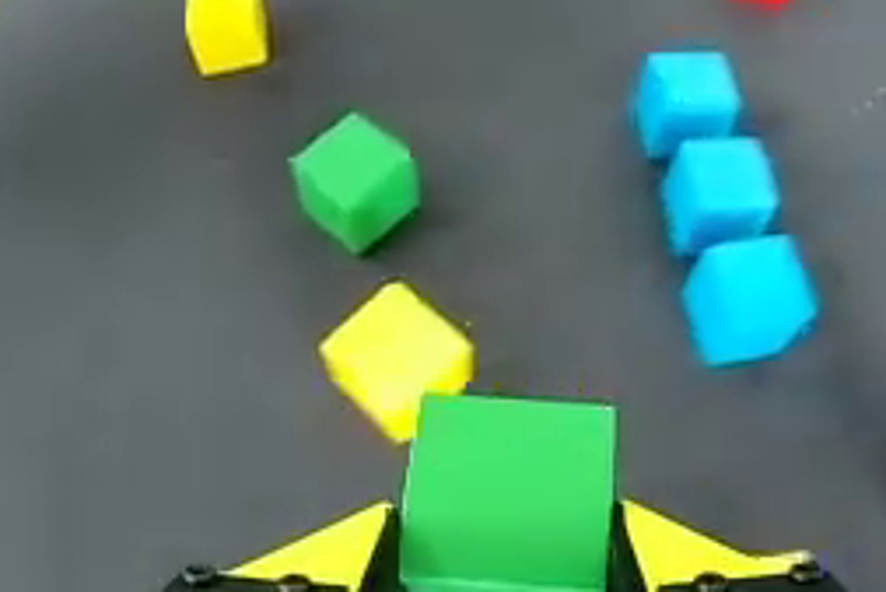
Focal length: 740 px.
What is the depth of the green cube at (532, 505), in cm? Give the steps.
Real span ≈ 3.0 cm
Edges: (404, 496), (614, 511)
Span in the image = √((614 − 404)² + (511 − 496)²) = 211 px
Distance = focal length × real span ÷ span in the image = 740 × 3.0 ÷ 211 = 10.5 cm
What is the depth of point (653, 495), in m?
0.217
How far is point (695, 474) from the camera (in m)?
0.221
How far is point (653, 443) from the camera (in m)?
0.226
